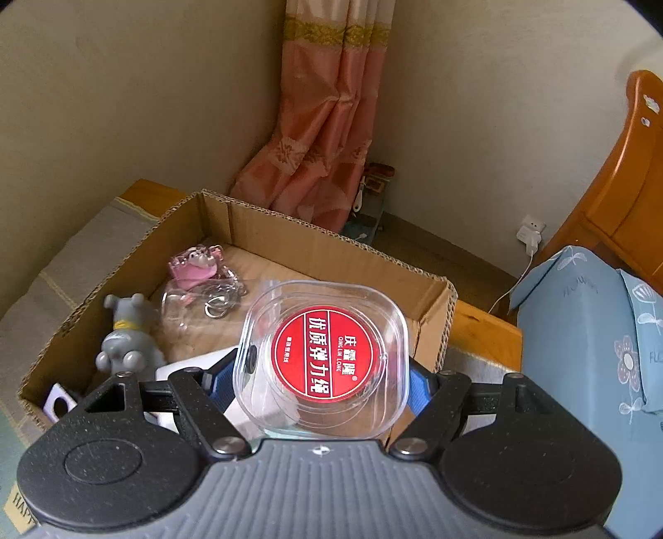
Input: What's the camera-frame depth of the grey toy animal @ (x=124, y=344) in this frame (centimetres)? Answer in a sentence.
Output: The distance between the lens and the grey toy animal @ (x=124, y=344) is 18.5 centimetres.
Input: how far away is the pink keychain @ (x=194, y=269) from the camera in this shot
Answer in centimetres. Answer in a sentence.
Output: Relative to the camera, the pink keychain @ (x=194, y=269) sits at a depth of 26.0 centimetres.
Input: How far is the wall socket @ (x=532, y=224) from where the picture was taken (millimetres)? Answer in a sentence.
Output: Looking through the camera, the wall socket @ (x=532, y=224) is about 890 millimetres away.
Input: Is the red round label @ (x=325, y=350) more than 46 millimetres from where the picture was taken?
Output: Yes.
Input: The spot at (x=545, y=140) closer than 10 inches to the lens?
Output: No.
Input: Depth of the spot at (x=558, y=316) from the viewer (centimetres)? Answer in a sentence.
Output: In camera coordinates, the spot at (x=558, y=316) has a depth of 60.7 centimetres.
